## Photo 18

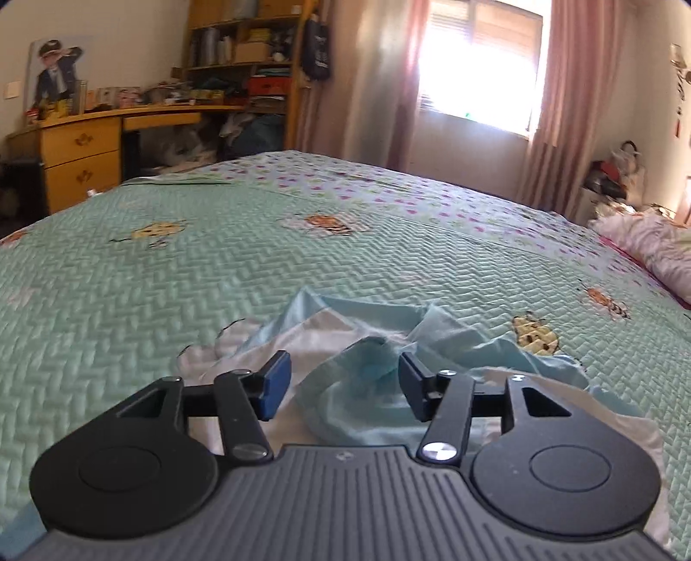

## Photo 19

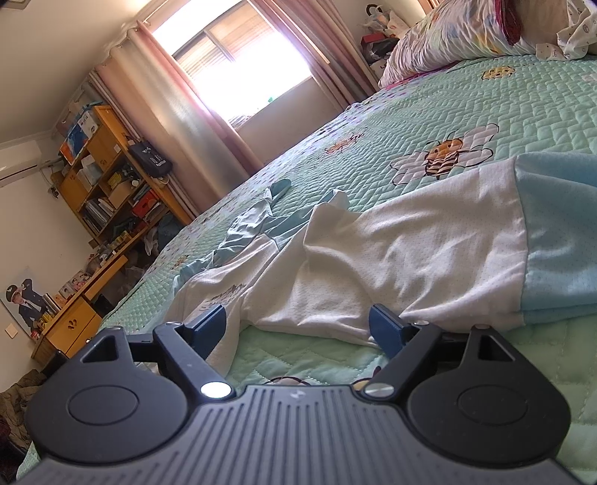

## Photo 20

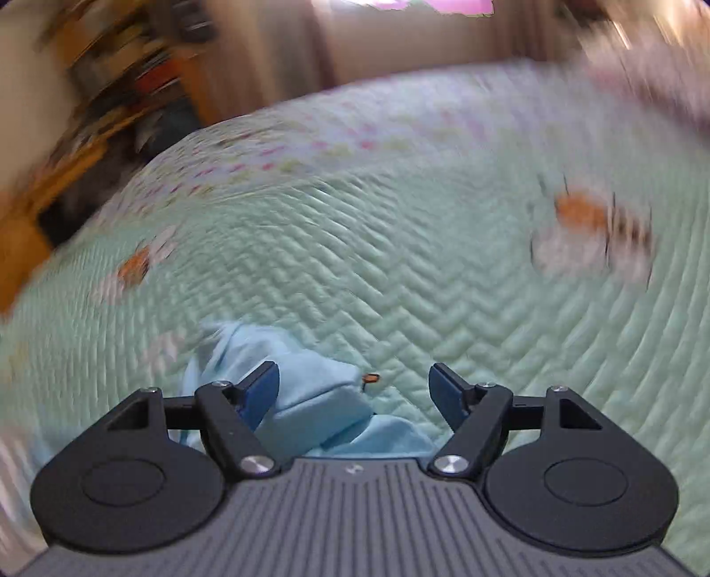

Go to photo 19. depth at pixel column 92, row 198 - 7 feet
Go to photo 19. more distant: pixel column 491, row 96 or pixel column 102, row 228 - Pixel column 102, row 228
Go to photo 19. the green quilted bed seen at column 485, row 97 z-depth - 1 foot
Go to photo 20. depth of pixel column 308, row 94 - 5 feet
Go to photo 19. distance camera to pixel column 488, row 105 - 1 foot
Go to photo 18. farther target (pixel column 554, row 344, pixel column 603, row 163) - Pixel column 603, row 163
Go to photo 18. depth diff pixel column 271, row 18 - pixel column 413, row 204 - 2 feet
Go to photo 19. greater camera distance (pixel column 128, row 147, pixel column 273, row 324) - Pixel column 128, row 147
